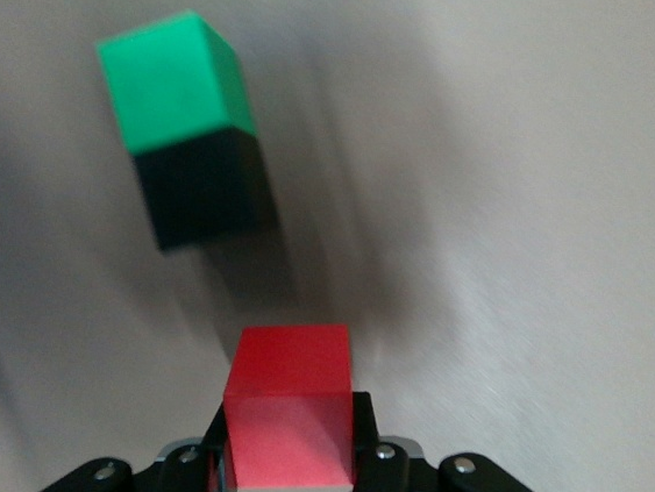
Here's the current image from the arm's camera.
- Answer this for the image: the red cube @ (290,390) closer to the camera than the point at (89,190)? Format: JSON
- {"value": true}
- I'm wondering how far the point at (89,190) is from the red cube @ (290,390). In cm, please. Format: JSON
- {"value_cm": 12}
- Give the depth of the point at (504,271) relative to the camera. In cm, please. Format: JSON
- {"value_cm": 17}
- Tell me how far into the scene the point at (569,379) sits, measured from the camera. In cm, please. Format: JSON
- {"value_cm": 17}
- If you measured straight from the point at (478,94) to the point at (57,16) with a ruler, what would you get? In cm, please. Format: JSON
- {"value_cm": 17}
